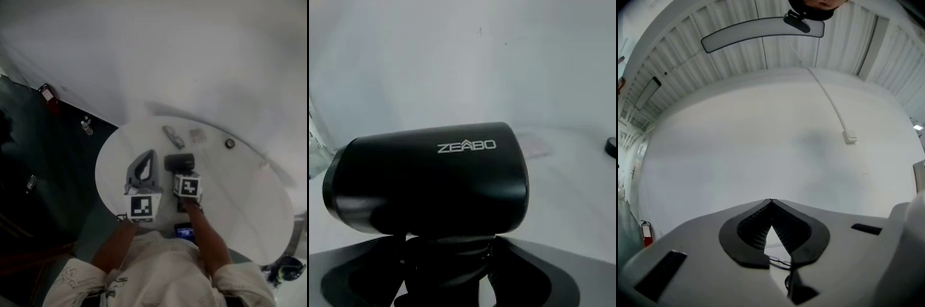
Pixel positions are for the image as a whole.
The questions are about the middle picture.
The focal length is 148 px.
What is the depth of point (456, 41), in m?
0.299
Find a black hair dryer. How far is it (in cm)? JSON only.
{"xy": [427, 177], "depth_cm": 8.1}
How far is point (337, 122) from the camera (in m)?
1.291
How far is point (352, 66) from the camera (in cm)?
60.2
